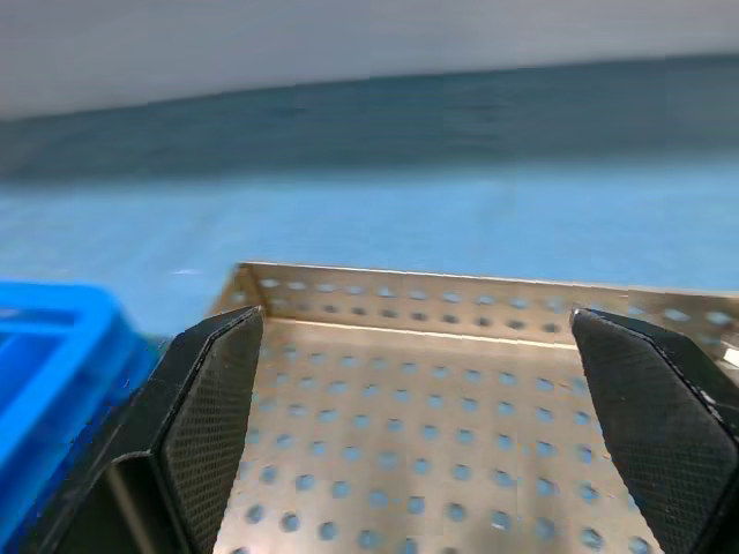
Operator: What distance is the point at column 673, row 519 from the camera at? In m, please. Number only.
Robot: 0.066
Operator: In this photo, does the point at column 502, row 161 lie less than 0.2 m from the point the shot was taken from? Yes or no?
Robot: no
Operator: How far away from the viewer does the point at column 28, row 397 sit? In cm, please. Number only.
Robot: 15.0
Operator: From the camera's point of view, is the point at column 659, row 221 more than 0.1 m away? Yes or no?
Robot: yes
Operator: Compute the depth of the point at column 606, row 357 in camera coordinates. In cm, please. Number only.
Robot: 8.7
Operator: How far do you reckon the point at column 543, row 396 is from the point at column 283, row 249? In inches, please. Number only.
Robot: 6.6
